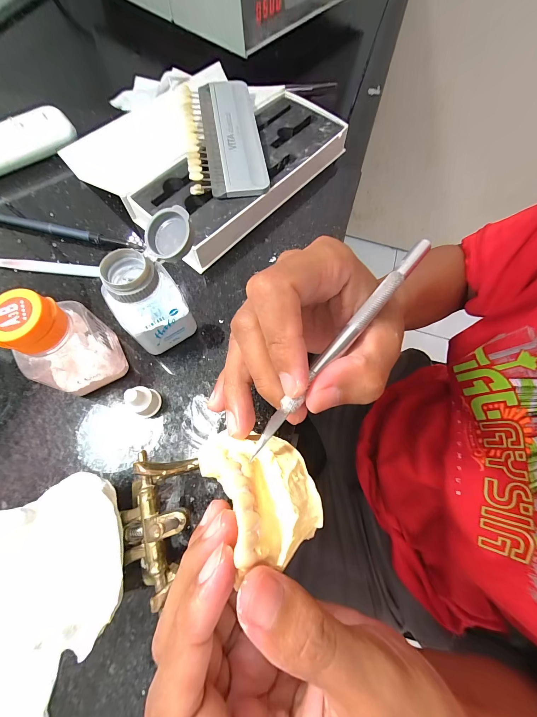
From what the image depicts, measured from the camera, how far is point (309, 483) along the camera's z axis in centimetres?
11.2

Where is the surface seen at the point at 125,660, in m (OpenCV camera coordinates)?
(-0.075, 0.159, 0.142)

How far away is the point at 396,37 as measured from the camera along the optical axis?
593 mm

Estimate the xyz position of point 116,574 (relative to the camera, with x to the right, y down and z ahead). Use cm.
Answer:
(-7.3, 10.3, 12.9)

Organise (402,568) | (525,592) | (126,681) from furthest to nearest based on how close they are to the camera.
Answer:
(402,568) > (525,592) > (126,681)

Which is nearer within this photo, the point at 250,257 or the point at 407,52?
the point at 250,257

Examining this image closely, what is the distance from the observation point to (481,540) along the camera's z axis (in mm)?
246

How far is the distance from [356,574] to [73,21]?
3.313 ft

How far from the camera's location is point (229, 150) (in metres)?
0.239

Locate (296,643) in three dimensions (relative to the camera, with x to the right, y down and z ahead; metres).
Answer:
(0.009, 0.088, 0.083)

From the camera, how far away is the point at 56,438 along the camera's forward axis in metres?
0.181

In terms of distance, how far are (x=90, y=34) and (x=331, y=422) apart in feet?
2.599

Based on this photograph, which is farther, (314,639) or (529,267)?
(529,267)

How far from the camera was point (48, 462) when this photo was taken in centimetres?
17.5

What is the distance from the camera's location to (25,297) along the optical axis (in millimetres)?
135

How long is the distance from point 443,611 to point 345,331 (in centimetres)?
40.9

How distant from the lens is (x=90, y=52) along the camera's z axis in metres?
0.501

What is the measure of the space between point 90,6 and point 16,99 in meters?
0.295

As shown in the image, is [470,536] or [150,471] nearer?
[150,471]

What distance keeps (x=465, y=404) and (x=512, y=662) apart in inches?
13.03

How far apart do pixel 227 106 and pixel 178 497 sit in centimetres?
33.8

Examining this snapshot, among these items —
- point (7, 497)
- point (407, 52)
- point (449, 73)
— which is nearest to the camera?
point (7, 497)

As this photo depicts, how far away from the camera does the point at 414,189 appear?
108.5cm
